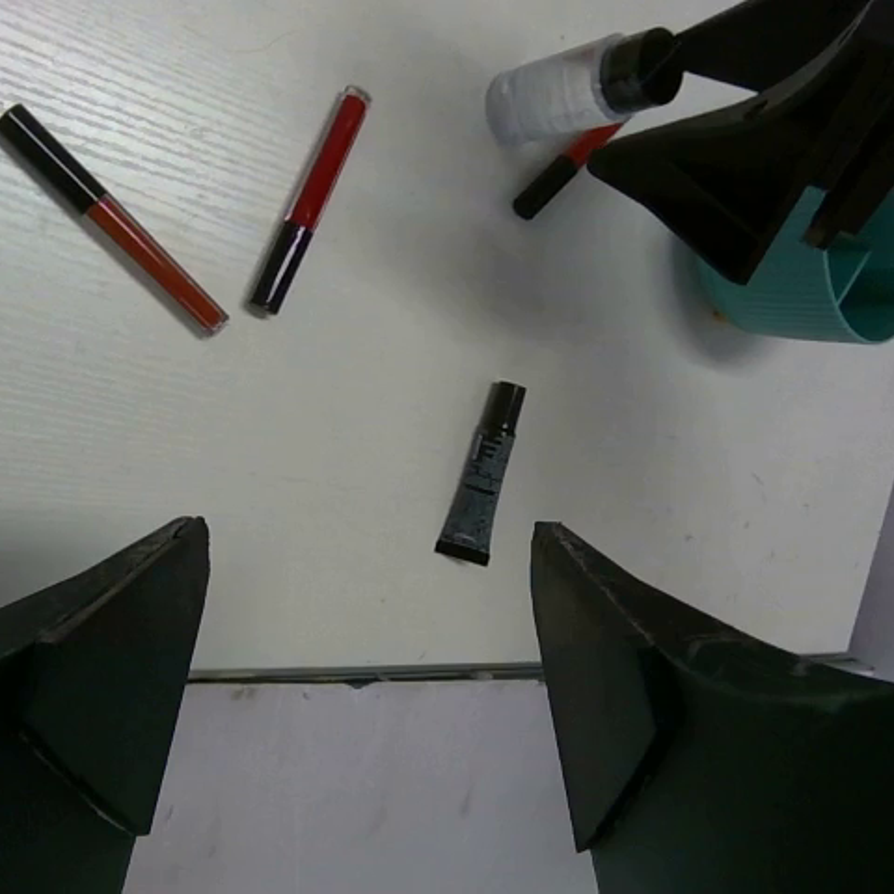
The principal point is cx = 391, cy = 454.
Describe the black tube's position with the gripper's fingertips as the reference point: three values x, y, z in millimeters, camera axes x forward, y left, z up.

[235, -53, 6]

